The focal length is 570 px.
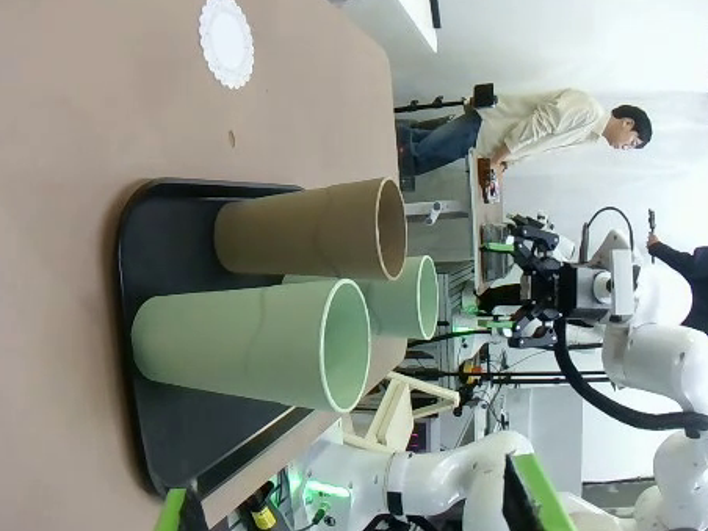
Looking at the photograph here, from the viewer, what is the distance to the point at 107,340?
1.186 feet

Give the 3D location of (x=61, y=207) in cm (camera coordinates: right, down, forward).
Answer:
(-18.2, -3.6, 32.1)

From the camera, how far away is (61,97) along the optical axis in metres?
0.316

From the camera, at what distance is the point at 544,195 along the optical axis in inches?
125.28

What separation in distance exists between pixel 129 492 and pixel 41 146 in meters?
0.248

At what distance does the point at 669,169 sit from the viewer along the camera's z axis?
3.032m

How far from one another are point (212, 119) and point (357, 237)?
0.189 m

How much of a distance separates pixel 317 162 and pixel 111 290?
1.426 ft

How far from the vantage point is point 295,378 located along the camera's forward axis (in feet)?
1.045

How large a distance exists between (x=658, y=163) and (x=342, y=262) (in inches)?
127.49

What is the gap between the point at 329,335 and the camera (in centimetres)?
38.8

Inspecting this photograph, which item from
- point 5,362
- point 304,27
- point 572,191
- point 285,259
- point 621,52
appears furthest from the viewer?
point 572,191

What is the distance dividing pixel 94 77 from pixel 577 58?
3.045 metres

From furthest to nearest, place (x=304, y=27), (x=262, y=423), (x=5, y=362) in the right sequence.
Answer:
(x=304, y=27)
(x=262, y=423)
(x=5, y=362)

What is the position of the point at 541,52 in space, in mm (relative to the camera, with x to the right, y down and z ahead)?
(1029, -1176, 2869)

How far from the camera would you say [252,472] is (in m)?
0.545

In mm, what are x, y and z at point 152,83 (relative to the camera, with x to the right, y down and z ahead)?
(-156, -141, 408)

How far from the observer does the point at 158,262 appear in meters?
0.420

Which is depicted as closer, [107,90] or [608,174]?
[107,90]

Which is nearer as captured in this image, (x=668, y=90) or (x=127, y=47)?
(x=127, y=47)

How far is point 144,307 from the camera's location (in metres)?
0.381

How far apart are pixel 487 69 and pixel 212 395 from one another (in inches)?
115.97

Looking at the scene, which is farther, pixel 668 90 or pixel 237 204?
pixel 668 90
